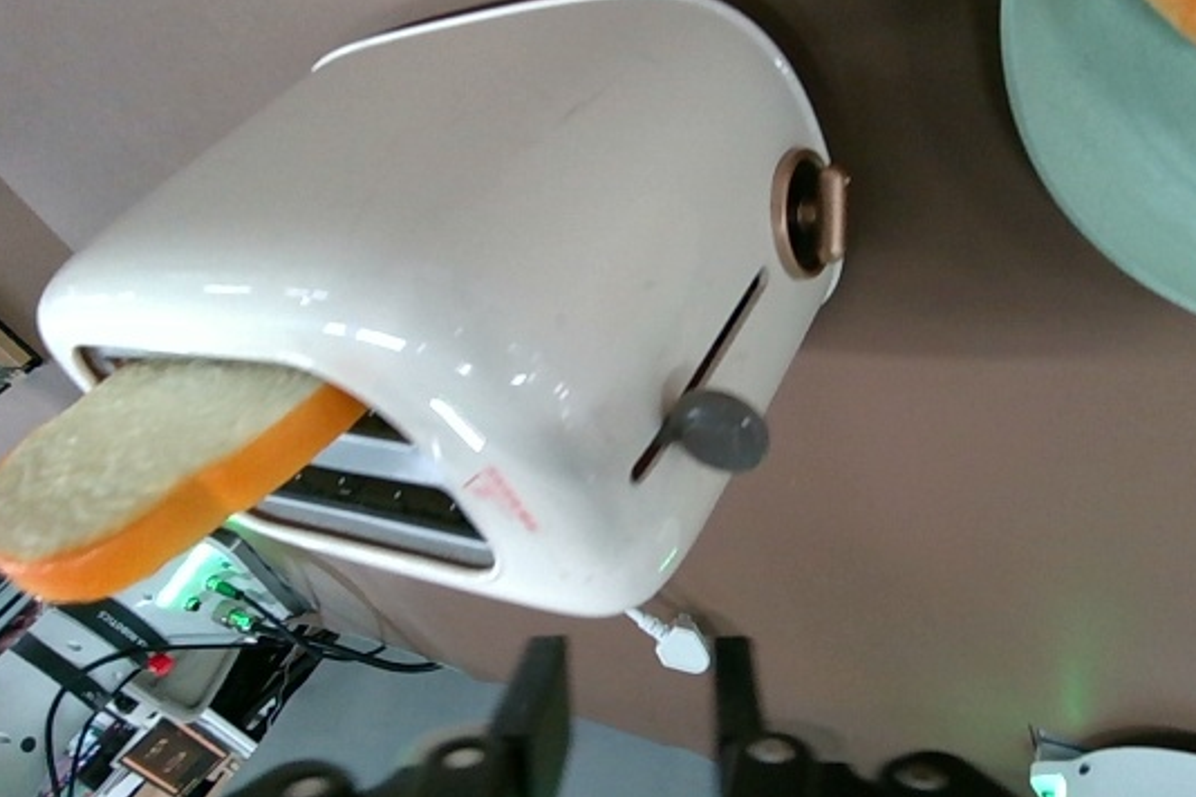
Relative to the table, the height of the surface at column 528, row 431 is 6.2 inches.
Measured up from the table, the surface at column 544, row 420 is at 6.1 inches.
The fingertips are 7.6 inches off the table.
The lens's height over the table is 9.8 inches.
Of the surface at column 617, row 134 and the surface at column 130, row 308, the surface at column 130, row 308 is higher.
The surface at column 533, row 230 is 4.9 inches above the table.
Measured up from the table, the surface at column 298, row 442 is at 6.8 inches.
